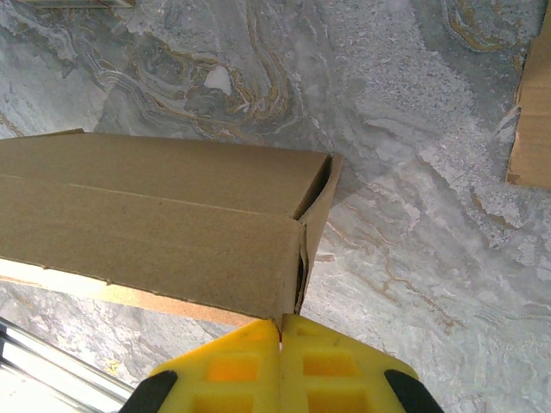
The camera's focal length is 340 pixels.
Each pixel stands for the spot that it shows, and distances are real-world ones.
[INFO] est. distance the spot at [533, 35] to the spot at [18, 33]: 37 cm
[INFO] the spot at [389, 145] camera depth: 22 cm
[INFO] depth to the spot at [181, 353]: 30 cm
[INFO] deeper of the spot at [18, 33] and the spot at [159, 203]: the spot at [18, 33]
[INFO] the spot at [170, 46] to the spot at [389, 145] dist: 17 cm
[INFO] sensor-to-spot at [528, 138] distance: 20 cm
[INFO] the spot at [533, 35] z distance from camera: 20 cm
